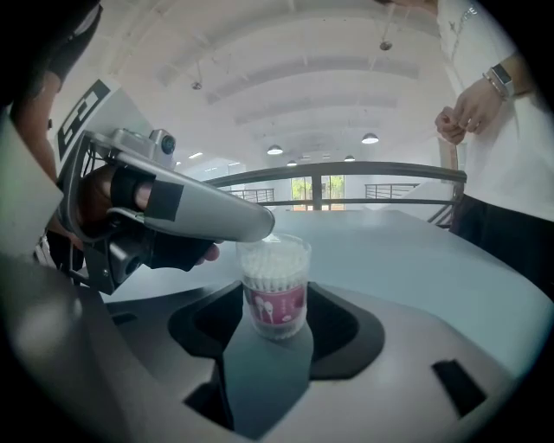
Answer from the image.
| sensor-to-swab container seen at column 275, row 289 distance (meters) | 0.08 |
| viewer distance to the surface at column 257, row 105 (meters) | 3.11 |
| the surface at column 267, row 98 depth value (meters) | 2.86 |
